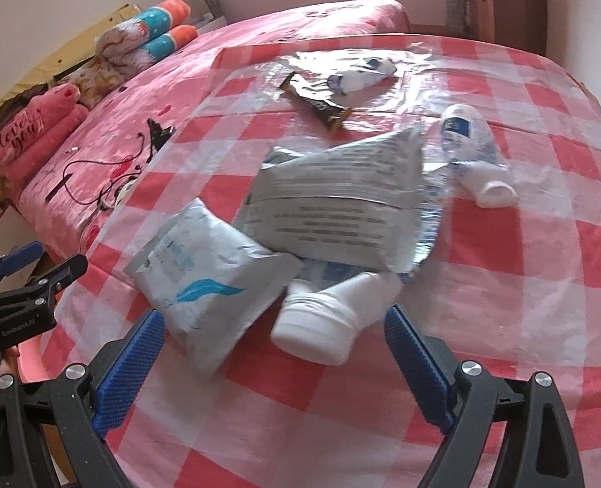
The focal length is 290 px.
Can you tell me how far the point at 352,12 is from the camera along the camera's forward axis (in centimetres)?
91.4

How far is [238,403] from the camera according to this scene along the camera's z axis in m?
0.15

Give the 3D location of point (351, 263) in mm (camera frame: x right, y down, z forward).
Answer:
(27, 10, 152)

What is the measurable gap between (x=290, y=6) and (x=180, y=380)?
2920 millimetres

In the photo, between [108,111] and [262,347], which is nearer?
[262,347]

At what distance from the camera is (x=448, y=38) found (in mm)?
322

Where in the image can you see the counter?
(533,296)

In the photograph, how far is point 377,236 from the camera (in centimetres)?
14.4

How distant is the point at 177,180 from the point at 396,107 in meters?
0.25

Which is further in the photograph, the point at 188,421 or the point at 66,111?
the point at 66,111

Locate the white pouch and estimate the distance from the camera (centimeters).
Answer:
(209, 281), 17.2 centimeters

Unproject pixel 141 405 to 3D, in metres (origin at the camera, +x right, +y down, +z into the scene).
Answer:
(-0.112, 0.120, 0.163)

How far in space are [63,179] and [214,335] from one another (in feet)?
3.43

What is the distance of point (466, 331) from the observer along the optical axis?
5.62 inches

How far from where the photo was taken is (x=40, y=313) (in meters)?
0.12

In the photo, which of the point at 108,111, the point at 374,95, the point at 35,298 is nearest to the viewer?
the point at 35,298

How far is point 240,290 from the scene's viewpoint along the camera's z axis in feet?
0.55

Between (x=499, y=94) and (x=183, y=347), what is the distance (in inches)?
15.68

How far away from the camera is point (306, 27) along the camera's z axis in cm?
88.4
